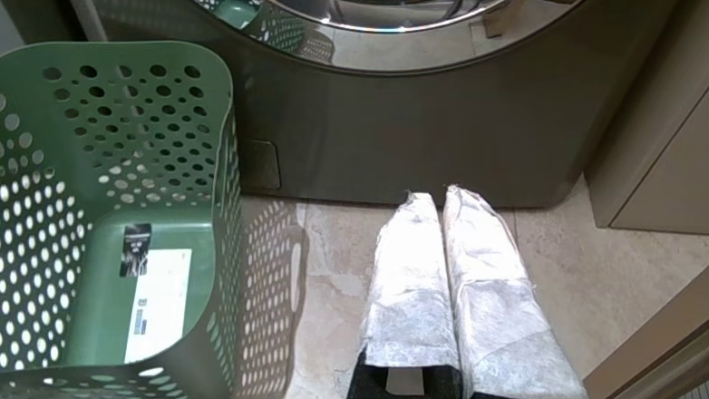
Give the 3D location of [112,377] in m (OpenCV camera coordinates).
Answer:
(-0.211, 0.157, 0.522)

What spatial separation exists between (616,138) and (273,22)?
0.52m

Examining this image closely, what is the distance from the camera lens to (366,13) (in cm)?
62.4

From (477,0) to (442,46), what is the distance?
0.06 m

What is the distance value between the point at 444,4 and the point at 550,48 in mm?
138

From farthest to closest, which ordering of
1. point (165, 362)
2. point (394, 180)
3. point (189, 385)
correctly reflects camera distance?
point (394, 180)
point (189, 385)
point (165, 362)

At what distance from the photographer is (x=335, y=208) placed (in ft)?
3.07

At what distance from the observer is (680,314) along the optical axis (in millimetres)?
505

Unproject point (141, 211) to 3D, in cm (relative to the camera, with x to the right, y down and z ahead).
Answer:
(-31.0, 1.9, 88.6)

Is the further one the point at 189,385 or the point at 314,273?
the point at 314,273

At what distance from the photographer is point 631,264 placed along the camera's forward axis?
883 mm

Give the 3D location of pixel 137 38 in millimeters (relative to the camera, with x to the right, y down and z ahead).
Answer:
(-245, -182, 698)

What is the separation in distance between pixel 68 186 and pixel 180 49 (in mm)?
263

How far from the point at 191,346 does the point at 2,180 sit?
0.32m

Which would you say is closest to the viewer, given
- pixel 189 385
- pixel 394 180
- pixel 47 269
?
pixel 189 385

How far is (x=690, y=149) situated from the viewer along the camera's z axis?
0.75 m

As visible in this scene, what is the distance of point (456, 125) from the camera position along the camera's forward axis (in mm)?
762

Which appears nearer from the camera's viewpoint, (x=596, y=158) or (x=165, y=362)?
(x=165, y=362)

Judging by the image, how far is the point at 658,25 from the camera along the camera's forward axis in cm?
64.5

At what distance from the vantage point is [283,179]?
87.8cm

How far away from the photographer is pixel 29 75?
685 mm

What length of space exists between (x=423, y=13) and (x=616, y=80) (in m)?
0.26
